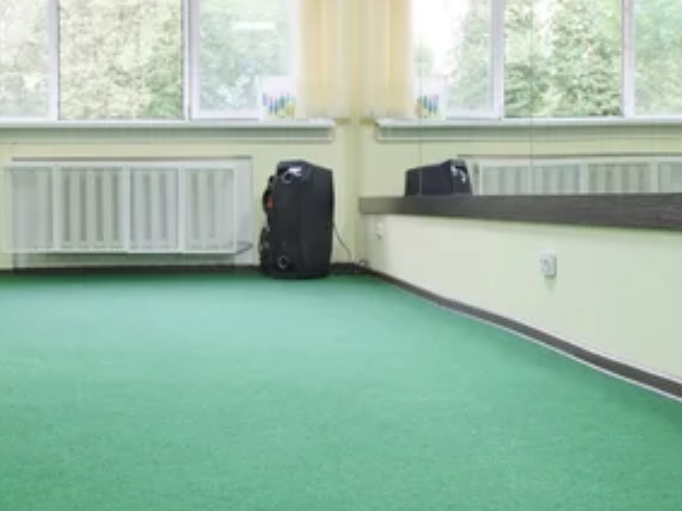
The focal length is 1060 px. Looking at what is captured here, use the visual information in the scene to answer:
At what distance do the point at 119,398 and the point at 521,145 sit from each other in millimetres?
2073

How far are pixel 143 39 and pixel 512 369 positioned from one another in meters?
4.14

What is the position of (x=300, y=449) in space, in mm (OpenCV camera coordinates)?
(-83, 385, 2117)

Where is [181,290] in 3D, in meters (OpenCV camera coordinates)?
(-0.83, 0.18, 5.44)

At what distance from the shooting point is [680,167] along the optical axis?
288cm

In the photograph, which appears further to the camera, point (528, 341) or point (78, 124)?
point (78, 124)

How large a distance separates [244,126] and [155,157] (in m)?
0.58

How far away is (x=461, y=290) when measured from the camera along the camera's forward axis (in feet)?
15.2

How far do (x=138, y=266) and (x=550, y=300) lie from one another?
11.4 feet

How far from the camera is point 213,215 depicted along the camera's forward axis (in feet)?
21.0

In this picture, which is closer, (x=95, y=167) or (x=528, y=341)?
(x=528, y=341)

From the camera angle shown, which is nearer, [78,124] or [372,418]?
[372,418]

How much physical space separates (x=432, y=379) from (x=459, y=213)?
5.80 ft

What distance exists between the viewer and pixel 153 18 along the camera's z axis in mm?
6517

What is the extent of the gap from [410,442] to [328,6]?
468 cm

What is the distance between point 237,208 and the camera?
21.2 ft

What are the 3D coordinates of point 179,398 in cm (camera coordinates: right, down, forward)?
(-40, 36, 260)

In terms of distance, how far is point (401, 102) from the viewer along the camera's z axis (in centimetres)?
597

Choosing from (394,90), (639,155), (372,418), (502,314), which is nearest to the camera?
(372,418)

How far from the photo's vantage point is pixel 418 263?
536 cm

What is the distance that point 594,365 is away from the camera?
3259mm

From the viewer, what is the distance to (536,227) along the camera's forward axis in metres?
3.79

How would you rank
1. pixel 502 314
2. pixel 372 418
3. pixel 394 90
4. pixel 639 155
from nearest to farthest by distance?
pixel 372 418
pixel 639 155
pixel 502 314
pixel 394 90
